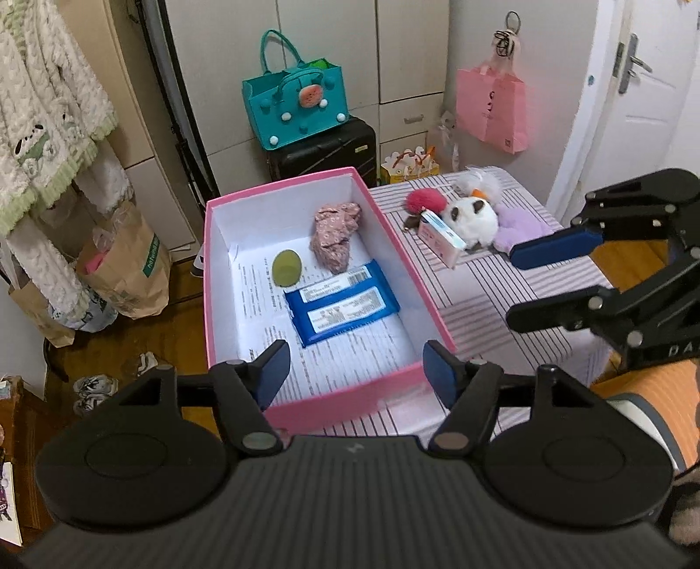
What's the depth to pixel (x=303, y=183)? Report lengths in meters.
I'd say 0.421 m.
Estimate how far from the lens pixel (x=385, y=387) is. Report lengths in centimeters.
Pixel (x=385, y=387) sits about 25.8 cm away.
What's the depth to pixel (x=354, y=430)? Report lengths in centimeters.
Maybe 31.2 cm.
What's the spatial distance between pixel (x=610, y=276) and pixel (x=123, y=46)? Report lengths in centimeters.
Roughly 216.5 cm in a straight line.
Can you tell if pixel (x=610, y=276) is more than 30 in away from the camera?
Yes.
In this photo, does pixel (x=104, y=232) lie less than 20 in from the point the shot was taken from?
No.
